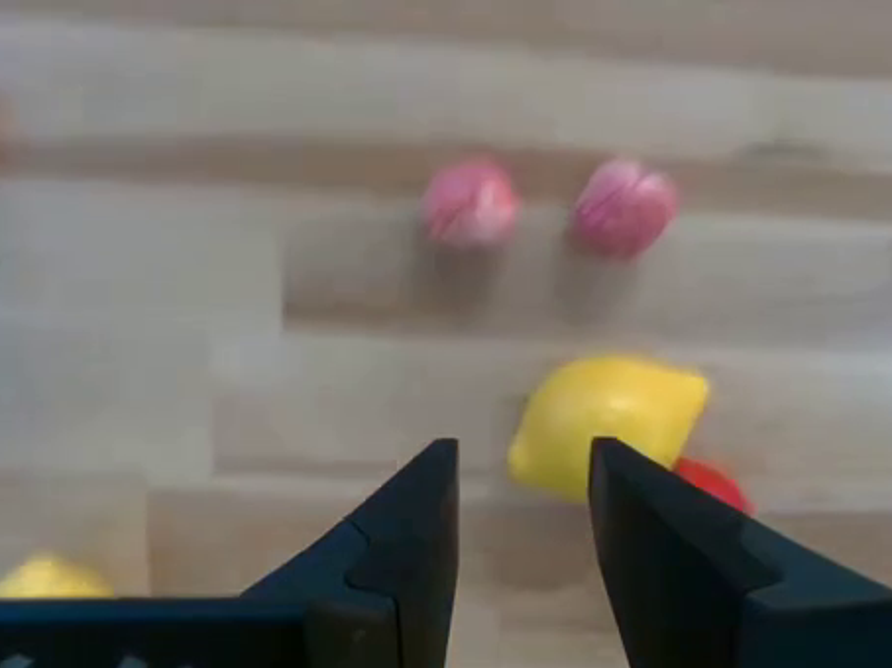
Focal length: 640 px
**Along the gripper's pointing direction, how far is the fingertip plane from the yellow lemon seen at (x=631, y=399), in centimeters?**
Roughly 6.7 centimeters.

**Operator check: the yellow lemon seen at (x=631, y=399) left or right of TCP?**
Right, no doubt.

